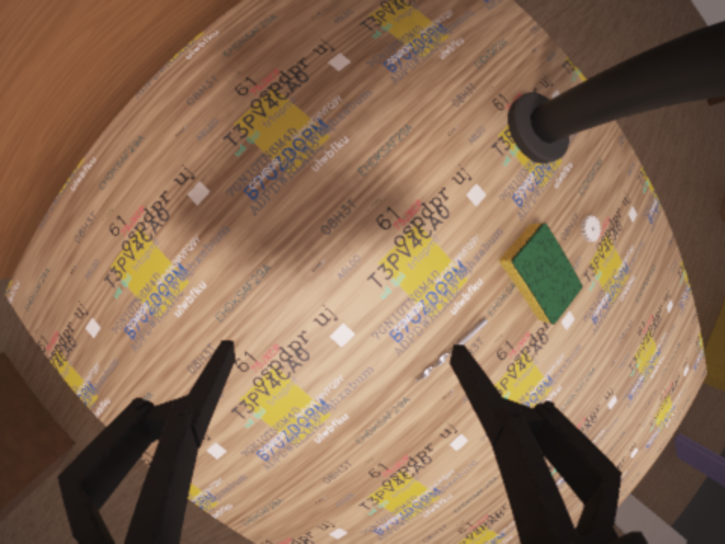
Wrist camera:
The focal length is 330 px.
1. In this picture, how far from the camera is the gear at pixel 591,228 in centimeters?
36.9
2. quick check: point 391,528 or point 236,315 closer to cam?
point 236,315
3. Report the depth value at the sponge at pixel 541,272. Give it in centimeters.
33.4
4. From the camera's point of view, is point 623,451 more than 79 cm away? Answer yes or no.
No.
